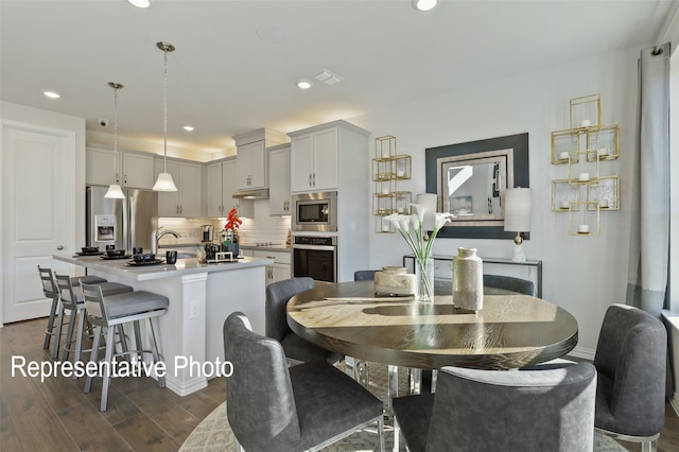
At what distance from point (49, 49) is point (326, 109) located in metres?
2.67

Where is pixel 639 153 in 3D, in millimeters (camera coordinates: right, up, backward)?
(2193, 532, -2424)

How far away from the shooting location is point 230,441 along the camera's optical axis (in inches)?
71.5

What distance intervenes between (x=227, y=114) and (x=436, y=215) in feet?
11.9

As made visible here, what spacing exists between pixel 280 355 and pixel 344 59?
2674 mm

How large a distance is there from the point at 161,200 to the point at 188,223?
0.80 meters

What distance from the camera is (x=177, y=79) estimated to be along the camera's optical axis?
3.31 m

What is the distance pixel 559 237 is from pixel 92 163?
5.96 metres

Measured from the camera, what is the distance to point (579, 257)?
2947mm

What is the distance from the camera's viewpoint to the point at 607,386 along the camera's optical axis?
142 centimetres

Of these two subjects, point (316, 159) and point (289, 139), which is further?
point (289, 139)

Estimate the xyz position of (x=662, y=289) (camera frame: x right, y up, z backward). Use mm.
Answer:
(2217, -433, -2273)

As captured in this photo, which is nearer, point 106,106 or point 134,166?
point 106,106

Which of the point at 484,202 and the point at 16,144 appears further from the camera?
the point at 16,144

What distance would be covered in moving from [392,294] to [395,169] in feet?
8.19

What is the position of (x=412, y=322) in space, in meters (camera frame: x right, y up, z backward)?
(0.30, -0.40, -1.38)

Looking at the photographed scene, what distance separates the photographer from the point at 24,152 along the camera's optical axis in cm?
409

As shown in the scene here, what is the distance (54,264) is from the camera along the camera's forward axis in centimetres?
434

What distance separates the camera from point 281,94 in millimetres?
3721

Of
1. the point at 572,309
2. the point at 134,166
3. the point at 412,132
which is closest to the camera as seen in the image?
the point at 572,309

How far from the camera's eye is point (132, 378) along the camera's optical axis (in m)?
2.57

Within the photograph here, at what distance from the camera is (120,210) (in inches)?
188

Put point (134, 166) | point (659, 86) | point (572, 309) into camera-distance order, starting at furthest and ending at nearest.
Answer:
point (134, 166), point (572, 309), point (659, 86)
